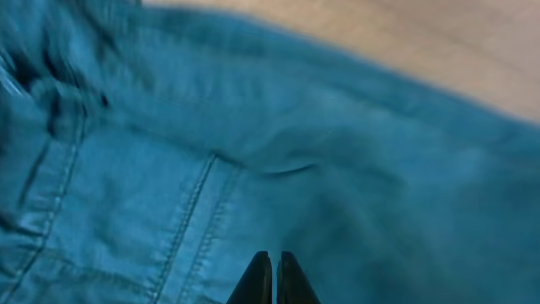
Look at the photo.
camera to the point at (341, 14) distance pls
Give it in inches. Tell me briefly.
The distance between the lens and the point at (341, 14) is 8.7 inches.

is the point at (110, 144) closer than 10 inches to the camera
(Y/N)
Y.

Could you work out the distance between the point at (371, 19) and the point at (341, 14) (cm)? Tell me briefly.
Straight-line distance, the point at (371, 19) to the point at (341, 14): 2.4 centimeters.

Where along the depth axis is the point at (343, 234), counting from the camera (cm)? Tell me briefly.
Relative to the camera, the point at (343, 234) sits at a depth of 20.5 centimeters.

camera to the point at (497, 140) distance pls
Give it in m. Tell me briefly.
In this image, the depth of the point at (497, 140) is roughly 0.245 meters.

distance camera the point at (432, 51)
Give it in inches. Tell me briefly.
The point at (432, 51) sits 9.4 inches from the camera.

